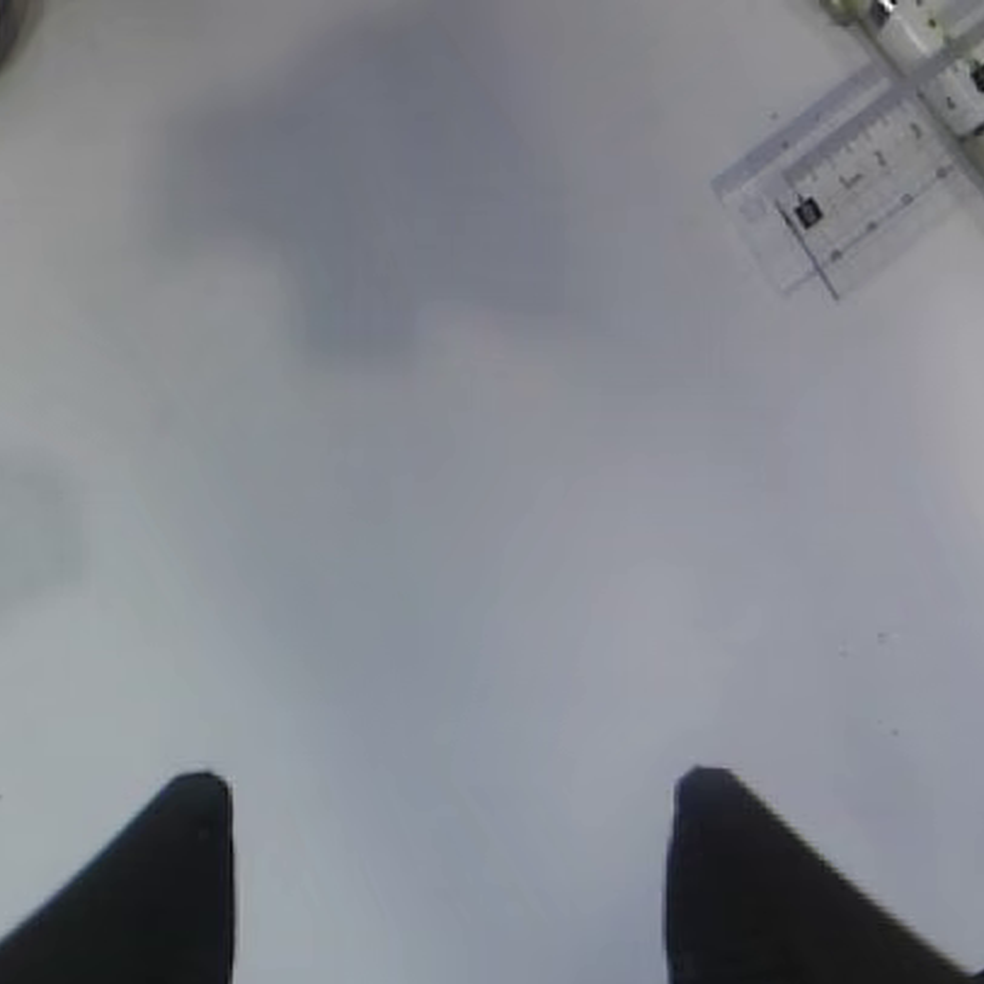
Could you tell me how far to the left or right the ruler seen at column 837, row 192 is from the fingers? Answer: Right: 8.6 centimeters.
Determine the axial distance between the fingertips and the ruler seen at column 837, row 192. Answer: 17.5 centimeters.
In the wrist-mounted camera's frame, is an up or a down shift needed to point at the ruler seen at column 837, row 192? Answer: Up.
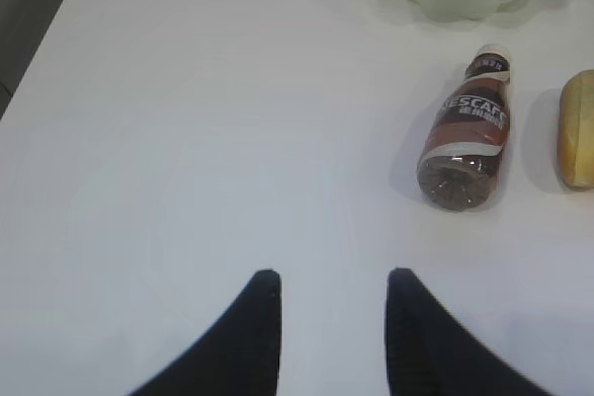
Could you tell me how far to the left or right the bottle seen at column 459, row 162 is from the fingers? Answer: Right: 9.1 centimeters.
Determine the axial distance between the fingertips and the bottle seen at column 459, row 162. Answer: 22.8 centimeters.
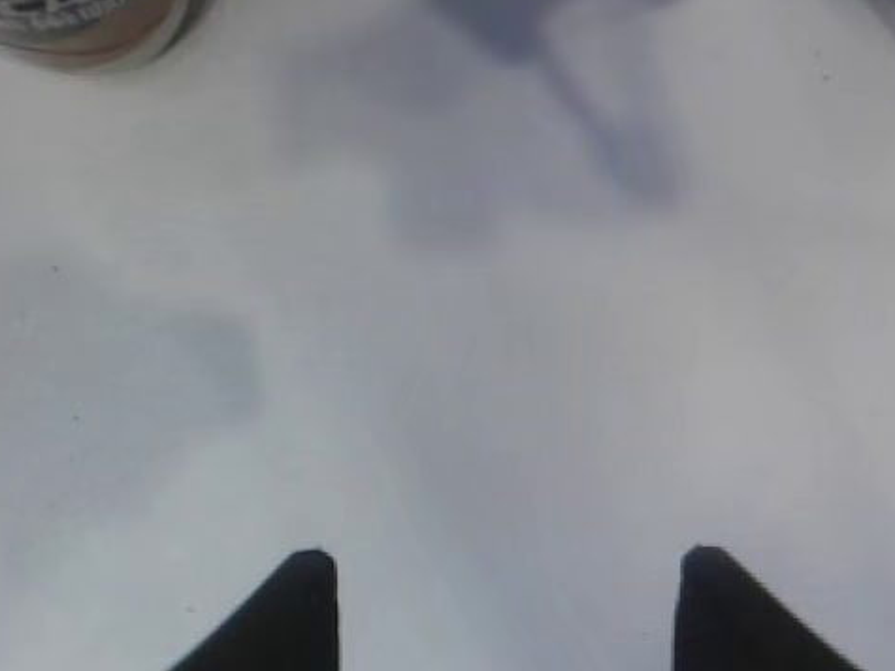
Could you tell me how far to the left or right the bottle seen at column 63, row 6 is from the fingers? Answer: Left: 8.1 centimeters.
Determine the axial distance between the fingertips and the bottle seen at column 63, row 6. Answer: 8.2 centimeters.
